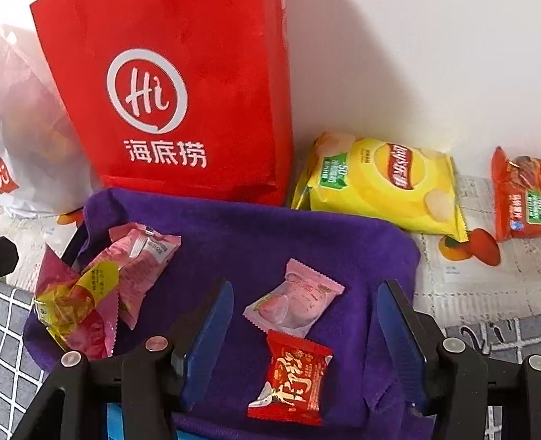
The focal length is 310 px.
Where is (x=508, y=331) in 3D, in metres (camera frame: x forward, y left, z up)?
(0.208, -0.218, -0.108)

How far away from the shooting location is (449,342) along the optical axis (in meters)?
0.069

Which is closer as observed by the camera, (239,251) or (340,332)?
(340,332)

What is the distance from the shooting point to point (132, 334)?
24.5 centimetres

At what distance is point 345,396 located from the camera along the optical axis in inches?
7.86

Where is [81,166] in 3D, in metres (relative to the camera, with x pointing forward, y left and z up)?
(0.333, 0.243, 0.064)

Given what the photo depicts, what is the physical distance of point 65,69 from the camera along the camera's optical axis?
21.4cm

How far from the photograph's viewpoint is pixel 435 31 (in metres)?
0.233

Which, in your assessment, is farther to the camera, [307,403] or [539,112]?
[539,112]

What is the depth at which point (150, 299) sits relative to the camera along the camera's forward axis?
0.884 feet

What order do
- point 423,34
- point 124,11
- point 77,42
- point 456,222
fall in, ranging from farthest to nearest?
point 456,222 > point 423,34 > point 77,42 > point 124,11

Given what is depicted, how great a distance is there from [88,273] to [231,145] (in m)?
0.161

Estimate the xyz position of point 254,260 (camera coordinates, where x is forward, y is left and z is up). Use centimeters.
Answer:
(28.8, 1.5, -3.8)

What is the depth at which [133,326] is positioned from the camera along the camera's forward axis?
23.4 cm

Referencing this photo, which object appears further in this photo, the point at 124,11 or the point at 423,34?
the point at 423,34

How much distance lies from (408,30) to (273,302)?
29.0cm

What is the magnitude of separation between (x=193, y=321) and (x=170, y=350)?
0.048 feet

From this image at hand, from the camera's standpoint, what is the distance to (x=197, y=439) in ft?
0.511

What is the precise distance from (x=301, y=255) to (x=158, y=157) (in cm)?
16.8

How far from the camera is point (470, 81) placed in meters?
0.263

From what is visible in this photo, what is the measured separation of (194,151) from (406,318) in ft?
0.765

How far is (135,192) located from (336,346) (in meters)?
0.261

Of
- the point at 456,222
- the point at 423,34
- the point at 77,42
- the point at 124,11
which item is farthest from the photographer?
the point at 456,222
